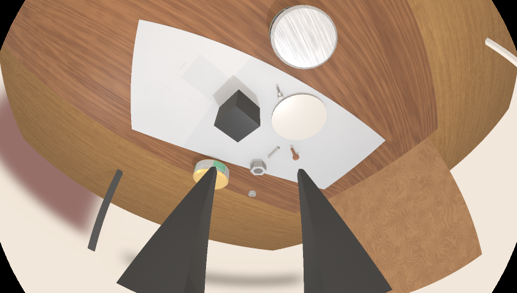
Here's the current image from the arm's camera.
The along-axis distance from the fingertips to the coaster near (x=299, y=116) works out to 18.7 cm.
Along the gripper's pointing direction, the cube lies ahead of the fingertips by 13.9 cm.
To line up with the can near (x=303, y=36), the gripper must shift right.
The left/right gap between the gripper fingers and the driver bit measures 2.9 cm right.
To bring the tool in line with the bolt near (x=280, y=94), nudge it right.
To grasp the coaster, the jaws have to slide right.
